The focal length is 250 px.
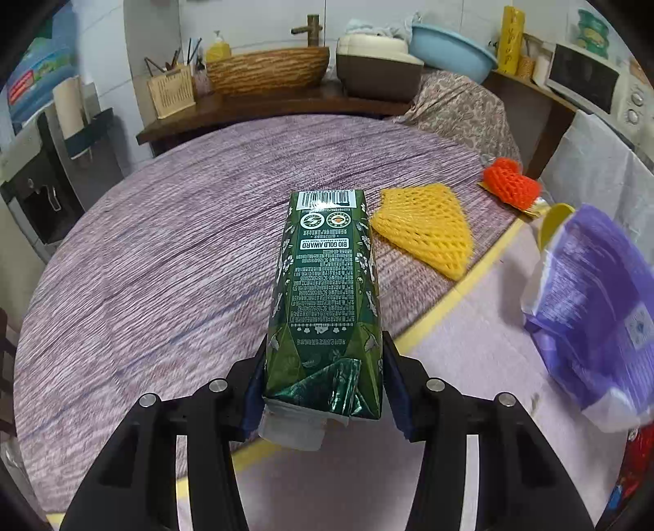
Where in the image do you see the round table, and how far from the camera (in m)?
(163,253), 0.190 m

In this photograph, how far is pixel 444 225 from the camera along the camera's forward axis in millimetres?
183

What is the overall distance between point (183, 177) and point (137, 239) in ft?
0.36

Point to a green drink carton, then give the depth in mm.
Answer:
[327, 294], 101 mm

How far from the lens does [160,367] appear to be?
13.1cm

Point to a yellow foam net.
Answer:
(425, 233)

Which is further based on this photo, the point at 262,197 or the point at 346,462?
the point at 262,197

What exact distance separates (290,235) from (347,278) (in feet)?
0.13

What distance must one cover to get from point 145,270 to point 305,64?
64.1 cm

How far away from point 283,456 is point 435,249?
0.17 meters

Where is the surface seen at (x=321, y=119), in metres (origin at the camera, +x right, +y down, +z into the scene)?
(-0.012, -0.271, 0.384)

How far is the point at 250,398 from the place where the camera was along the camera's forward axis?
0.07 metres

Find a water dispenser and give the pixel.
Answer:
(44, 163)

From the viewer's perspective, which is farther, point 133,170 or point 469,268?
point 133,170

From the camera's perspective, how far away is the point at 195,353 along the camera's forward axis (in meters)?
0.14

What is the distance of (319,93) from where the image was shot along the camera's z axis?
21.89 inches

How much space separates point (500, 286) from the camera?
179 millimetres

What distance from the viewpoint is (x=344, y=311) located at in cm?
9.6

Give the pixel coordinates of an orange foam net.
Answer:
(509, 186)

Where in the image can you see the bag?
(592, 302)

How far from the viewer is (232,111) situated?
0.52 m

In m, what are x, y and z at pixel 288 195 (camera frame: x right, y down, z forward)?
(-0.040, -0.076, 0.239)

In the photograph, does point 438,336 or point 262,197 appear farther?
point 262,197
